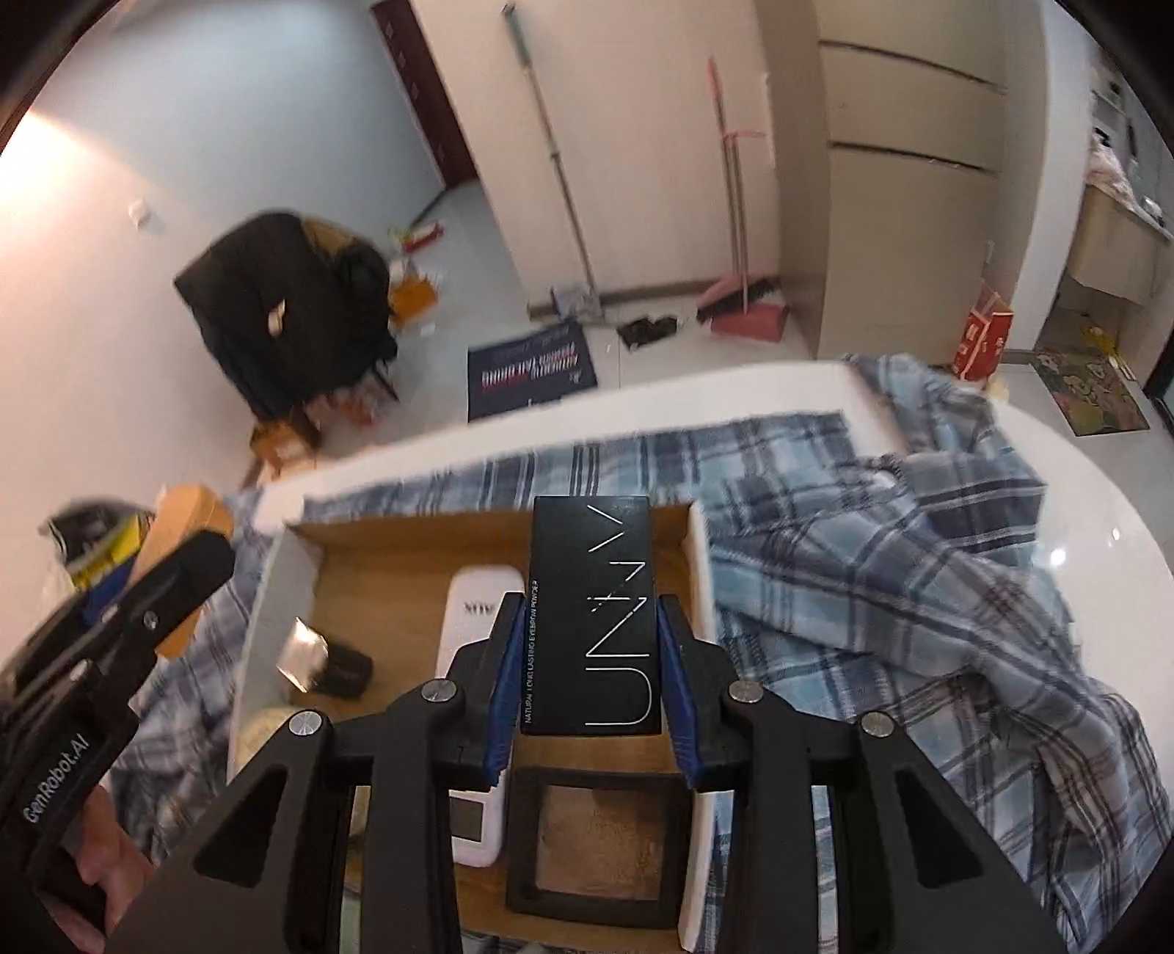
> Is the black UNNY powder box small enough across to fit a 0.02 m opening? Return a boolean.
False
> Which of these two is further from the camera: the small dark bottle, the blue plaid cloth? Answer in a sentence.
The small dark bottle lies farther out.
